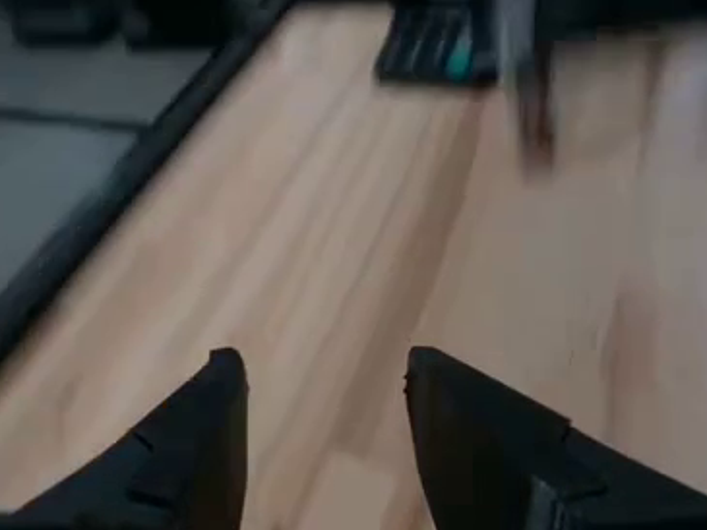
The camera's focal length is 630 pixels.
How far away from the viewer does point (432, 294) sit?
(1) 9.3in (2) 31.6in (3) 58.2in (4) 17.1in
4
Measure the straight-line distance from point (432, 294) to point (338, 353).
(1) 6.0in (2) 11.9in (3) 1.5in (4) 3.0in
4
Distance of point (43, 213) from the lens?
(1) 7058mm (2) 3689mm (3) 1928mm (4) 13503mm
3
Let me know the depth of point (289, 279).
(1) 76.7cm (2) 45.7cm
2
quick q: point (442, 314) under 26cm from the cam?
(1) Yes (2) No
2
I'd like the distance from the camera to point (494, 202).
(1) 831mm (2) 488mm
2
